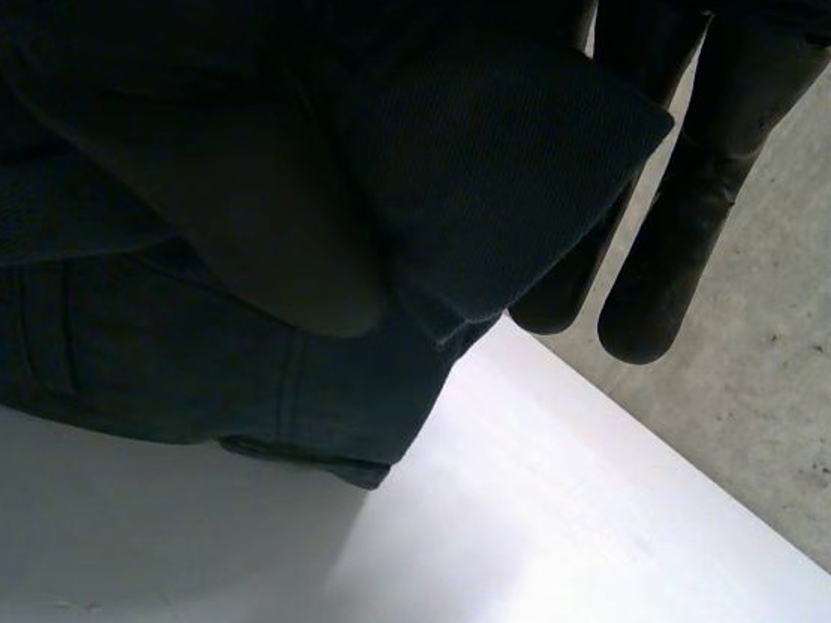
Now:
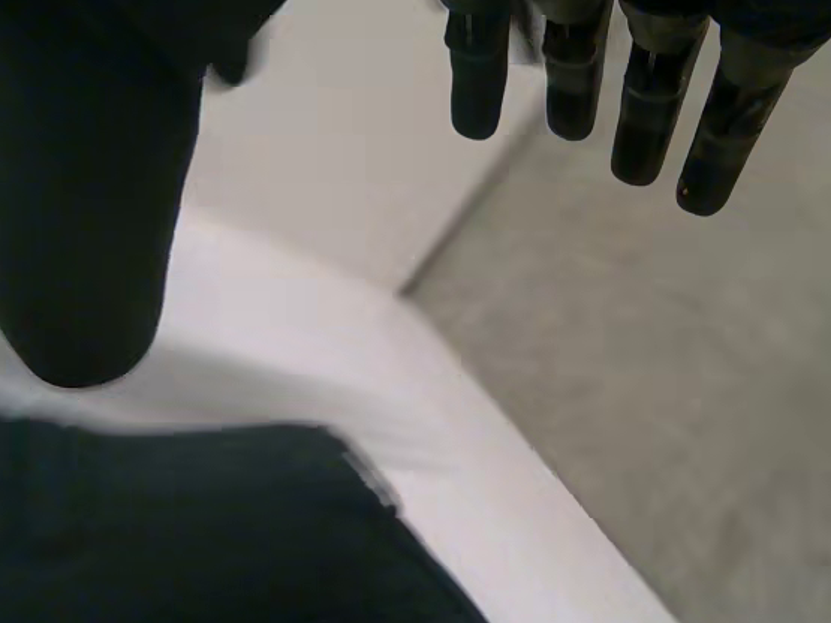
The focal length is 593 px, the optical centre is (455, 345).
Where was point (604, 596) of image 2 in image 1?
[577, 413]
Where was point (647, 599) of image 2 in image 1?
[612, 409]
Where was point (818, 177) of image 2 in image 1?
out of view
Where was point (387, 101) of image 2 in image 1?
out of view
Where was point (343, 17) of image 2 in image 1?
out of view
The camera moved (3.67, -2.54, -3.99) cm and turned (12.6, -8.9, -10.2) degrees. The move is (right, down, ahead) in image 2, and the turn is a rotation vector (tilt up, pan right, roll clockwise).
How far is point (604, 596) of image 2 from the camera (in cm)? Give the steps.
In image 1: (577, 413)
Lens distortion: small
With the camera's turn undone = (577, 413) rotated by (-12.6, 8.9, 10.2) degrees = (659, 589)
Shift in x = 659 - 604 = 55 px
Pixels from centre = 659 - 455 = 204 px
Depth = (focal length × move right - pixels from centre × move ahead) / shift = (593 × 3.67 - 204 × (-3.99)) / 55 = (2176.31 - (-813.96)) / 55 = 2990.27 / 55 = 54.4 cm
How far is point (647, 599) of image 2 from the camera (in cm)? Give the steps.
In image 1: (612, 409)
Lens distortion: small
With the camera's turn undone = (612, 409) rotated by (-12.6, 8.9, 10.2) degrees = (700, 593)
Shift in x = 700 - 647 = 53 px
Pixels from centre = 700 - 455 = 245 px
Depth = (focal length × move right - pixels from centre × move ahead) / shift = (593 × 3.67 - 245 × (-3.99)) / 53 = (2176.31 - (-977.55)) / 53 = 3153.86 / 53 = 59.5 cm
